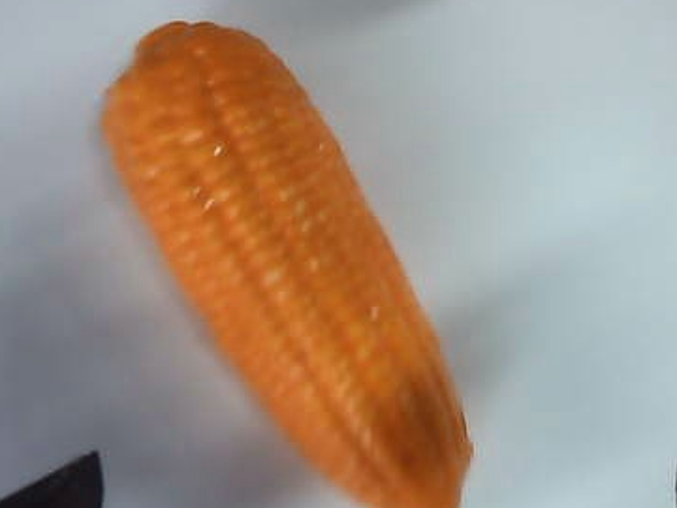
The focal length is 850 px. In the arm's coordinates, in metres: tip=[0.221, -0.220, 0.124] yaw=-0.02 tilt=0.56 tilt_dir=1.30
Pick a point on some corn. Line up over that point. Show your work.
Corn: at (283, 268)
Spot straight below the gripper: (350, 475)
Gap right in the image ≈ -0.017 m
Gap up in the image ≈ 0.045 m
Image right, in the arm's axes = (cos(yaw), sin(yaw)) = (cos(-0.02), sin(-0.02)) = (1.000, -0.020)
Image up, in the arm's axes = (-sin(yaw), cos(yaw)) = (0.020, 1.000)
Move = gap right × image right + gap up × image up = -0.017 × (1.000, -0.020) + 0.045 × (0.020, 1.000) = (-0.016, 0.045) m
Goal = tip + move = (0.221, -0.220) + (-0.016, 0.045) = (0.205, -0.175) m
Distance to move = √((-0.016)² + 0.045²) = 0.048 m
Lined up already (within 0.02 m)? 0.048 ≥ 0.02, so no
